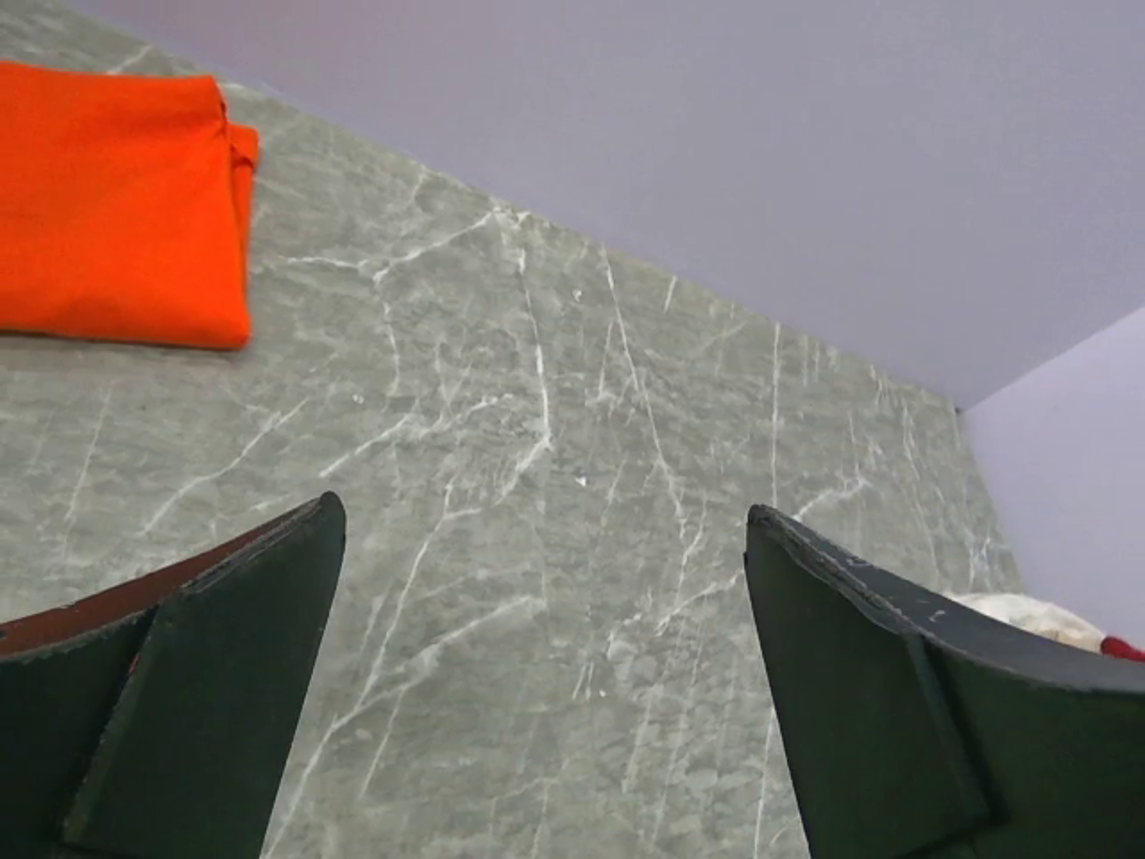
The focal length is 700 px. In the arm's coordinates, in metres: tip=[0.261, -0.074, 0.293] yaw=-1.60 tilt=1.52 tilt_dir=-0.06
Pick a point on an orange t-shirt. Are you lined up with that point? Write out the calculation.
Orange t-shirt: at (117, 206)
Where the gripper would land, going straight down: (270, 755)
Error right in the picture ≈ -0.169 m
Error up in the picture ≈ 0.280 m
Picture right, in the arm's axes = (cos(yaw), sin(yaw)) = (cos(-1.60), sin(-1.60)) = (-0.029, -1.000)
Picture up, in the arm's axes = (-sin(yaw), cos(yaw)) = (1.000, -0.029)
Move = error right · picture right + error up · picture up = -0.169 · (-0.029, -1.000) + 0.280 · (1.000, -0.029) = (0.285, 0.161) m
Target = tip + move = (0.261, -0.074) + (0.285, 0.161) = (0.546, 0.087) m
Length of the move = √(0.285² + 0.161²) = 0.327 m
Lined up (within 0.02 m)? 0.327 ≥ 0.02, so no
